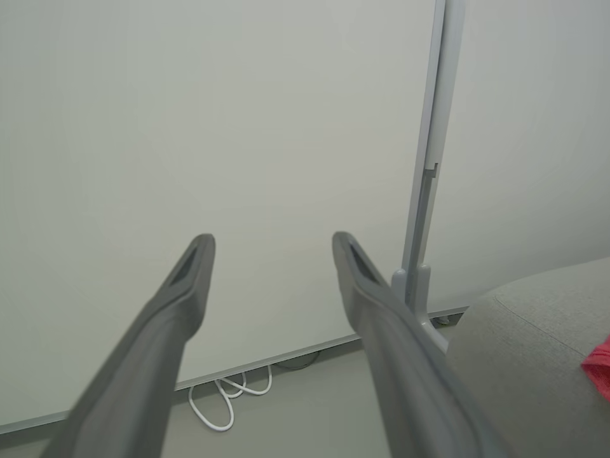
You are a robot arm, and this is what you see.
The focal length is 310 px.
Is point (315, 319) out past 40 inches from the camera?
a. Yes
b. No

b

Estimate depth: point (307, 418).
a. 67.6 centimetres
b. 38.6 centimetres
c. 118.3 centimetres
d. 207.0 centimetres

a

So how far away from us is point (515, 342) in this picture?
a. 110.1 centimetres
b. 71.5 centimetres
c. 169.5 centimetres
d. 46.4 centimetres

d

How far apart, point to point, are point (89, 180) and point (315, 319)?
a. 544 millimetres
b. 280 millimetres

a

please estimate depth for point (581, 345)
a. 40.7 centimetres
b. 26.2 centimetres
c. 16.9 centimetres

a

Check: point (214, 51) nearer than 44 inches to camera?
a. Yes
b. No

a

